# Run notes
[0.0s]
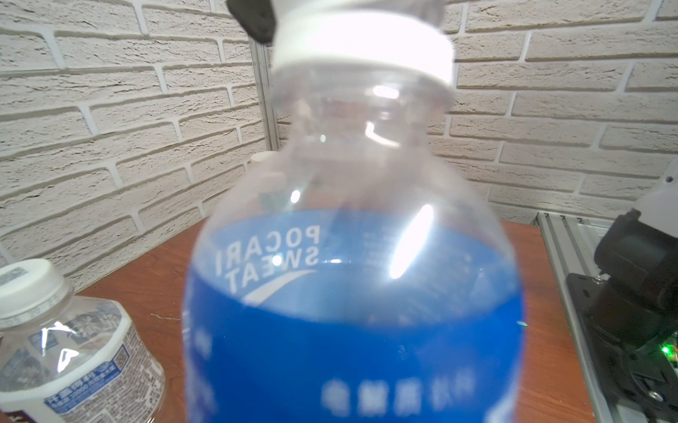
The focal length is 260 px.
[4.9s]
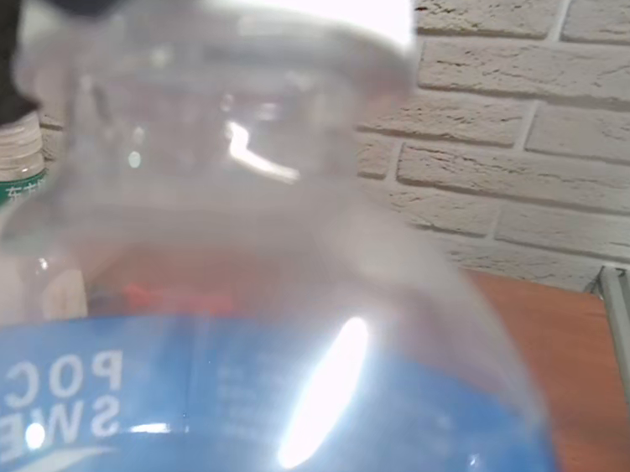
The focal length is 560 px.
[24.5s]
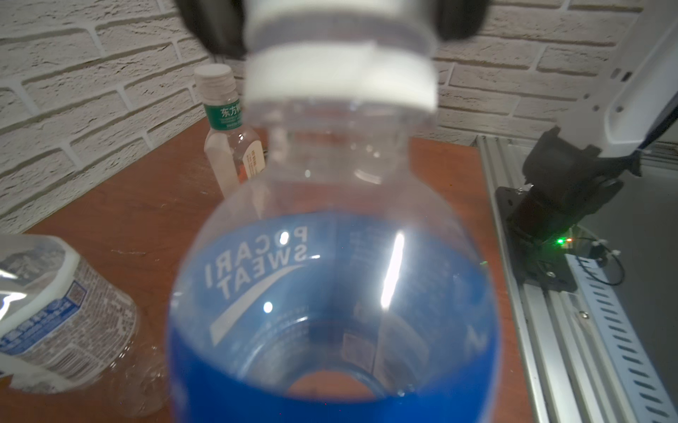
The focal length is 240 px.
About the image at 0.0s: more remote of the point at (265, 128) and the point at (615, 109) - the point at (265, 128)
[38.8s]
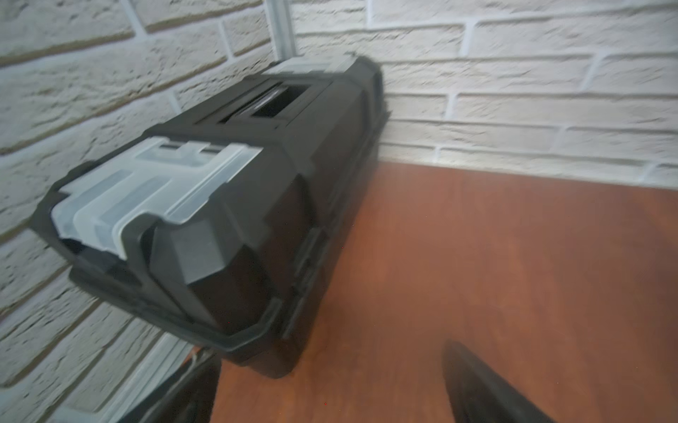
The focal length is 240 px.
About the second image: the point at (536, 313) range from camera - 59.1 centimetres
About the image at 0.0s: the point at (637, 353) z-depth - 29.9 centimetres
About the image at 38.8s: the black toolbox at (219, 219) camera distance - 14.2 centimetres
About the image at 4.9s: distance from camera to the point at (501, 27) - 62.5 centimetres
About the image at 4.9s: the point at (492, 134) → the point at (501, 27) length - 9.1 centimetres
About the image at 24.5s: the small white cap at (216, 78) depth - 26.5 centimetres
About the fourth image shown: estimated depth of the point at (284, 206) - 18.0 centimetres
